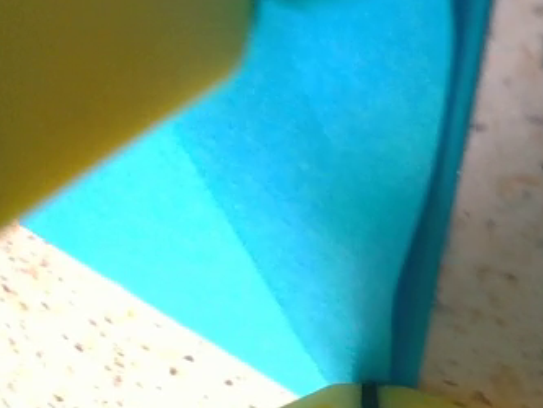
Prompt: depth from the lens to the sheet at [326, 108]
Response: Somewhere near 77 millimeters.

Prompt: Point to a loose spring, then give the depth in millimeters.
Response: I'd need a view that shows the loose spring, and this one doesn't.

